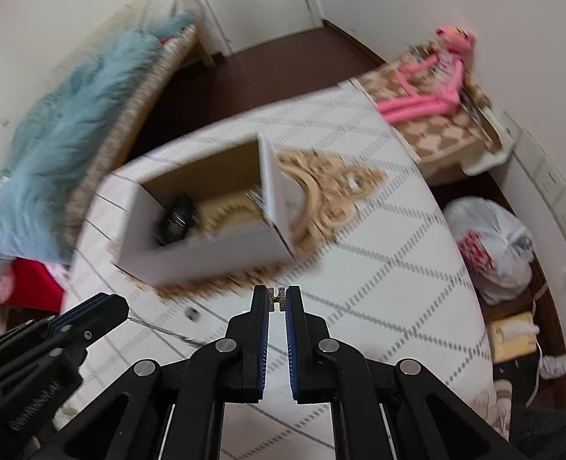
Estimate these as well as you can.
Distance of the point at [195, 87] relative to the point at [469, 108] (inches)?

Approx. 73.7 inches.

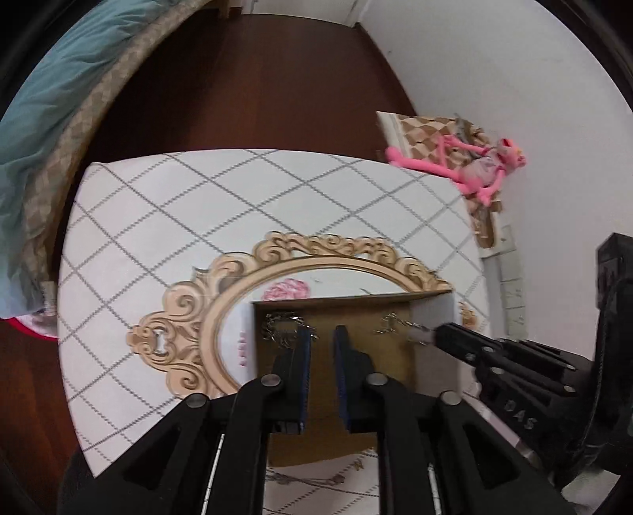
Distance of the point at [199, 262] relative to the point at [477, 359] (inches)?

Approx. 9.4 inches.

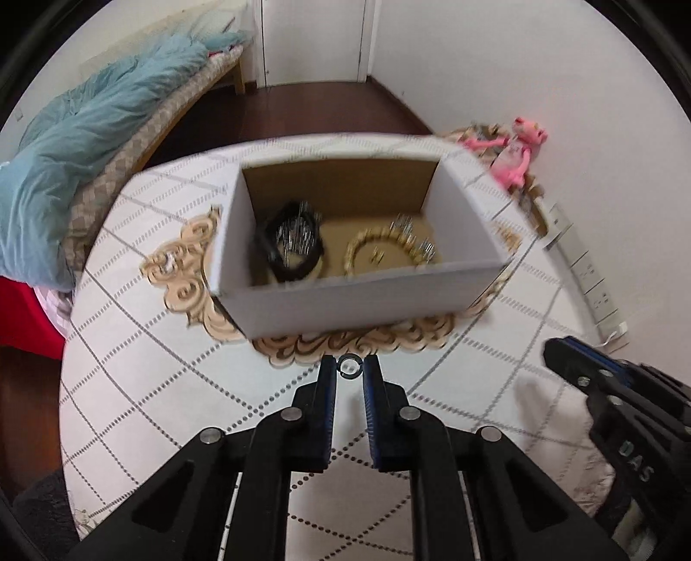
Distance of the point at [344, 190] relative to the point at [351, 125] (inches)?

Approx. 52.6 inches.

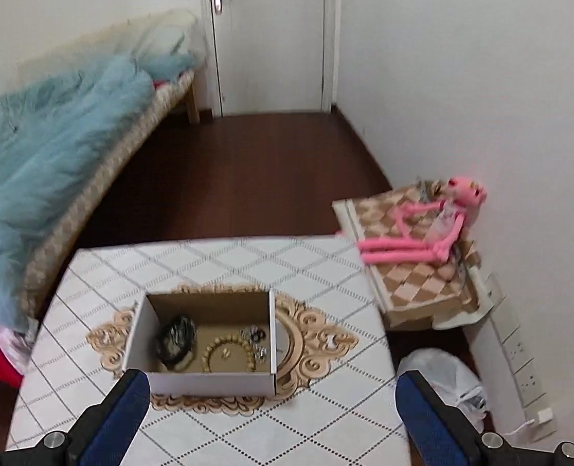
Distance of the point at [210, 164] relative to the point at [250, 180] (inches)?

Approx. 12.7 inches.

